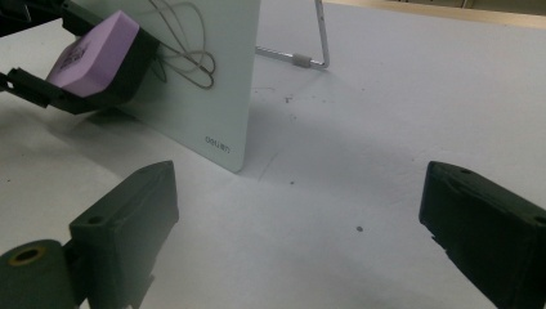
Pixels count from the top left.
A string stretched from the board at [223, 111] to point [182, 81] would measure 4 cm.
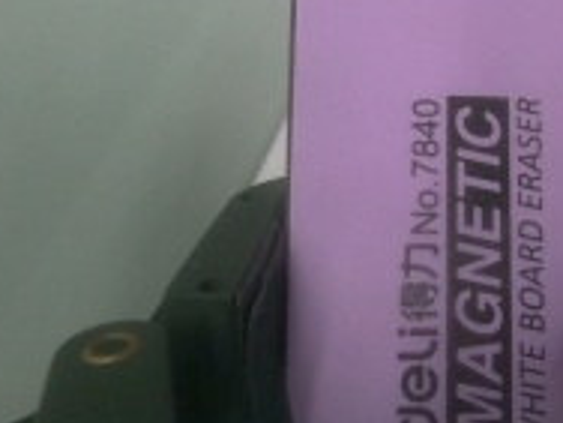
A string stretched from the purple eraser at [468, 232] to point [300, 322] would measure 2 cm.
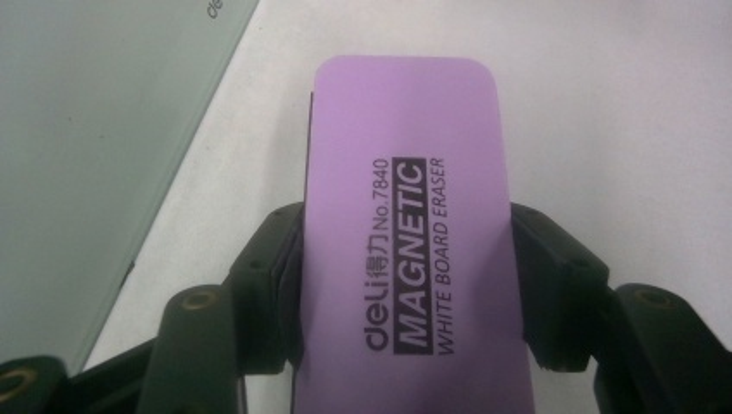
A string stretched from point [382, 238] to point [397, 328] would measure 2 cm.
